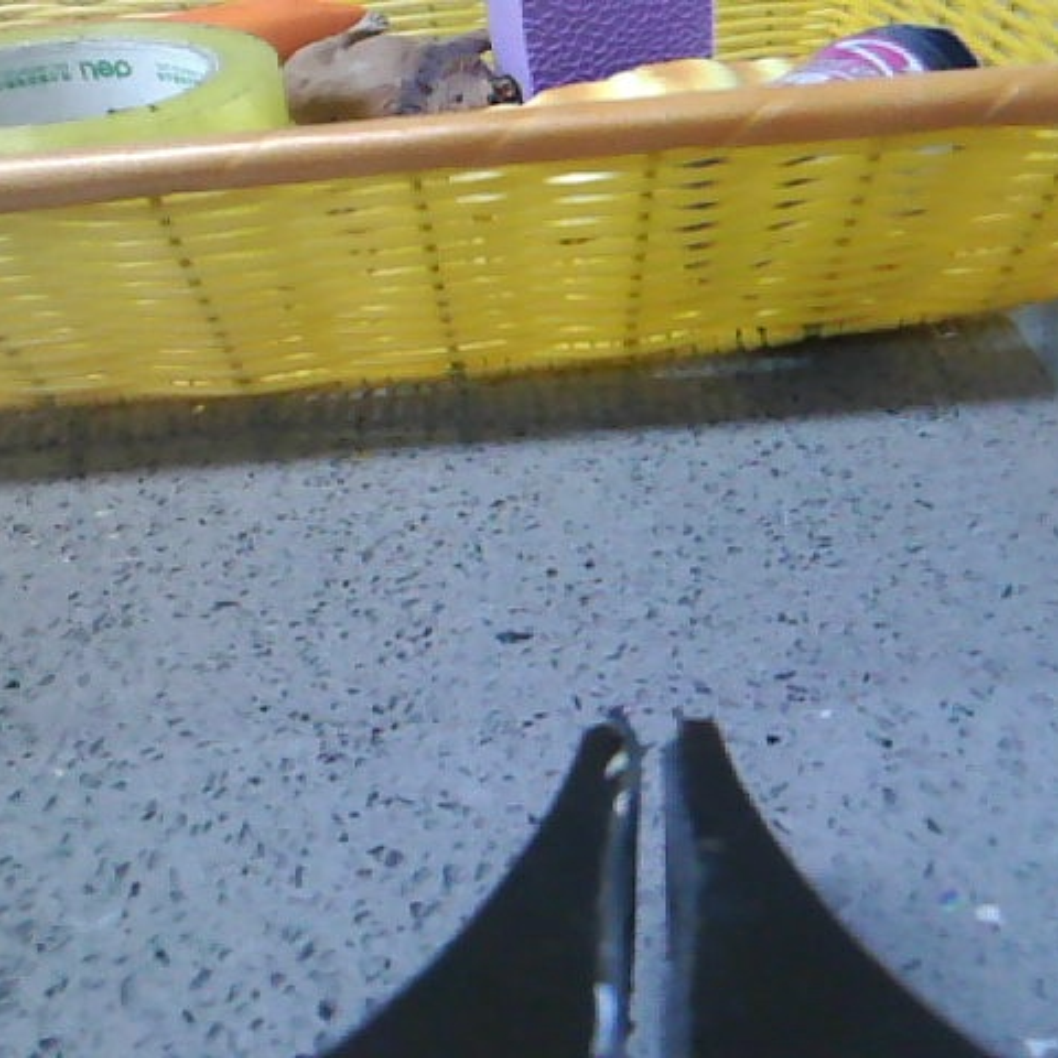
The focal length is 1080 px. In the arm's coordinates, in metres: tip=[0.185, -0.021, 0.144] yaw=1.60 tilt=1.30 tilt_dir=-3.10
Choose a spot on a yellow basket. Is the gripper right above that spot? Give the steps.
Yellow basket: at (706, 221)
Spot straight below the gripper: (662, 997)
Error right in the picture ≈ 0.016 m
Error up in the picture ≈ 0.125 m
Picture right, in the arm's axes = (cos(yaw), sin(yaw)) = (cos(1.60), sin(1.60)) = (-0.029, 1.000)
Picture up, in the arm's axes = (-sin(yaw), cos(yaw)) = (-1.000, -0.029)
Move = error right × picture right + error up × picture up = 0.016 × (-0.029, 1.000) + 0.125 × (-1.000, -0.029) = (-0.125, 0.012) m
Target = tip + move = (0.185, -0.021) + (-0.125, 0.012) = (0.060, -0.009) m
Distance to move = √((-0.125)² + 0.012²) = 0.126 m
Lined up (within 0.02 m)? 0.126 ≥ 0.02, so no
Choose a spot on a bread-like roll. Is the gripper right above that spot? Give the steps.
Bread-like roll: at (662, 76)
Spot straight below the gripper: (662, 997)
Error right in the picture ≈ 0.011 m
Error up in the picture ≈ 0.226 m
Picture right, in the arm's axes = (cos(yaw), sin(yaw)) = (cos(1.60), sin(1.60)) = (-0.029, 1.000)
Picture up, in the arm's axes = (-sin(yaw), cos(yaw)) = (-1.000, -0.029)
Move = error right × picture right + error up × picture up = 0.011 × (-0.029, 1.000) + 0.226 × (-1.000, -0.029) = (-0.226, 0.004) m
Target = tip + move = (0.185, -0.021) + (-0.226, 0.004) = (-0.041, -0.017) m
Distance to move = √((-0.226)² + 0.004²) = 0.226 m
Lined up (within 0.02 m)? 0.226 ≥ 0.02, so no
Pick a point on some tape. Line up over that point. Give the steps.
Tape: at (98, 82)
Spot straight below the gripper: (662, 997)
Error right in the picture ≈ -0.148 m
Error up in the picture ≈ 0.247 m
Picture right, in the arm's axes = (cos(yaw), sin(yaw)) = (cos(1.60), sin(1.60)) = (-0.029, 1.000)
Picture up, in the arm's axes = (-sin(yaw), cos(yaw)) = (-1.000, -0.029)
Move = error right × picture right + error up × picture up = -0.148 × (-0.029, 1.000) + 0.247 × (-1.000, -0.029) = (-0.243, -0.155) m
Target = tip + move = (0.185, -0.021) + (-0.243, -0.155) = (-0.058, -0.176) m
Distance to move = √((-0.243)² + (-0.155)²) = 0.288 m
Lined up to begin with (within 0.02 m)? 0.288 ≥ 0.02, so no
